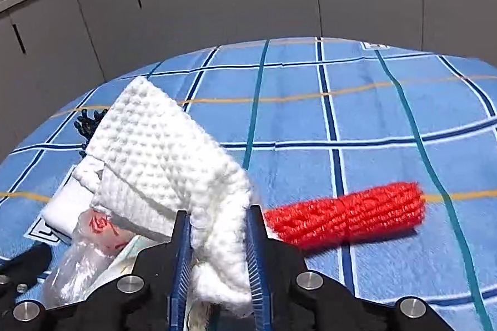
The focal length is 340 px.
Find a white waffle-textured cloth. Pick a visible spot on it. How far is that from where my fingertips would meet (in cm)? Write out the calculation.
Where the fingertips would meet: pixel (216, 227), depth ~ 12.9 cm
White waffle-textured cloth: pixel (151, 163), depth ~ 12.7 cm
Forward = object depth - fingertip depth = 12.7 - 12.9 = -0.2 cm
Right of the fingertips ~ -2.4 cm
Down from the fingertips ~ -2.5 cm
Total distance = sqrt(forward**2 + right**2 + down**2) = sqrt((-0.2)**2 + (-2.4)**2 + (-2.5)**2) = 3.5 cm
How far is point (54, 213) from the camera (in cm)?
24.3
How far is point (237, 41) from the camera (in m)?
1.50
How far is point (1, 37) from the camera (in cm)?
128.7
